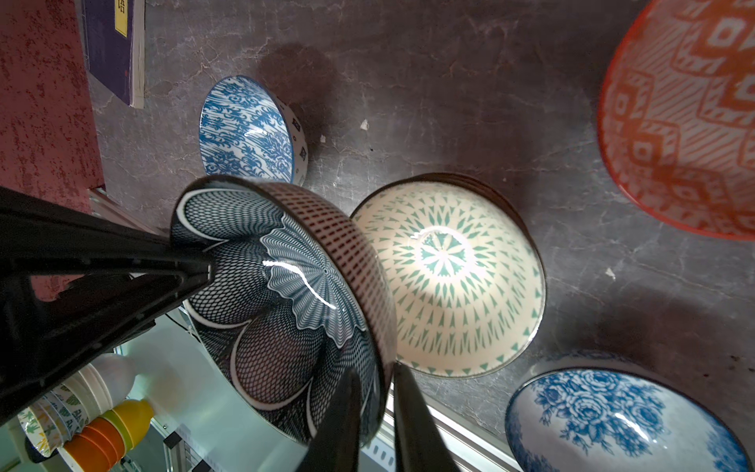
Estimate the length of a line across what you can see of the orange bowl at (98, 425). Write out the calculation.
Actual size ≈ 9.5 cm
Edges: (94, 420), (125, 451)
Size in pixels = √((125 - 94)² + (451 - 420)²) = 44 px
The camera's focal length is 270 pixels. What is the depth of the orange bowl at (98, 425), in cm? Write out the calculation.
Depth = focal length · actual size / size in pixels = 270 · 9.5 / 44 = 58.3 cm
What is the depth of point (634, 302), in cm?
18.8
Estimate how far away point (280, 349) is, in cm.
14.8
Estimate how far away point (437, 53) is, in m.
0.202
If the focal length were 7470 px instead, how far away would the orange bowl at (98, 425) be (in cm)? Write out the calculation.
Depth = focal length · actual size / size in pixels = 7470 · 9.5 / 44 = 1612.8 cm
